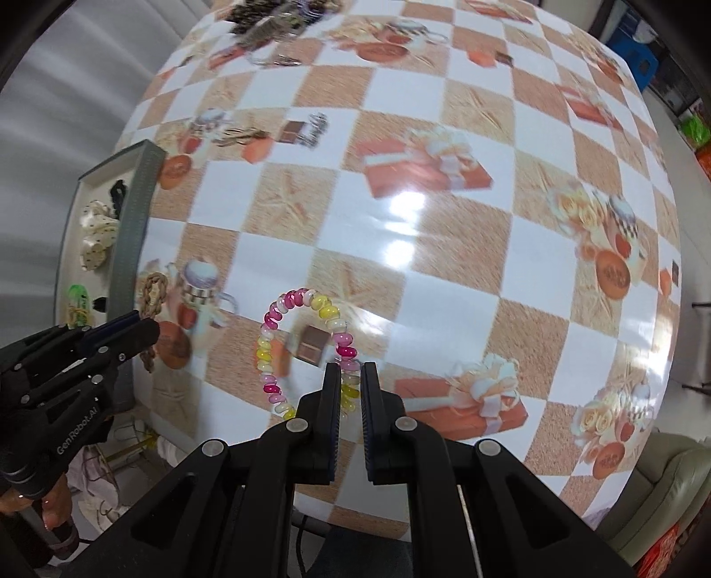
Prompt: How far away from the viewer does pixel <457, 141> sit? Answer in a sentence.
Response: It's about 17.5 cm away.

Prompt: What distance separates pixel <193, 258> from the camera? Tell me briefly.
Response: Around 20.8 cm.

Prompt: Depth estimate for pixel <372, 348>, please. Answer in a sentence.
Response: It's 18.0 cm away.

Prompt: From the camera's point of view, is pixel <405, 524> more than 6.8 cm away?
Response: yes

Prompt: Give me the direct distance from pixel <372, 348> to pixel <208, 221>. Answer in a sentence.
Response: It comes to 17.3 cm.

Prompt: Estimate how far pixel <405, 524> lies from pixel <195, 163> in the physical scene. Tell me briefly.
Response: Approximately 38.0 cm.

